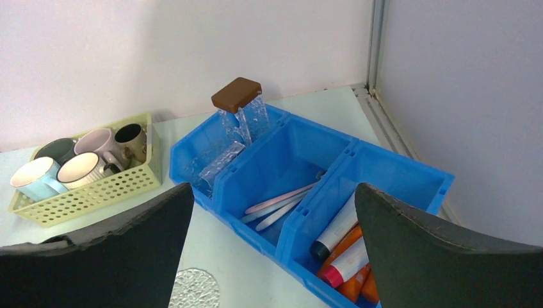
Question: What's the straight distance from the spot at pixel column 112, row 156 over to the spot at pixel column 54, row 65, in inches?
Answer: 11.8

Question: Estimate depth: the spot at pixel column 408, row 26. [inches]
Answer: 21.9

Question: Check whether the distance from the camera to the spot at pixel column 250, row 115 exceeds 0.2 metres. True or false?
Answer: True.

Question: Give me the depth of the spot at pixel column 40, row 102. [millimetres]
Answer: 756

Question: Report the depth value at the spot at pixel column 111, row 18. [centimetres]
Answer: 62.6

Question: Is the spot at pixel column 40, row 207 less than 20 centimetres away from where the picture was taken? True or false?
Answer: False.

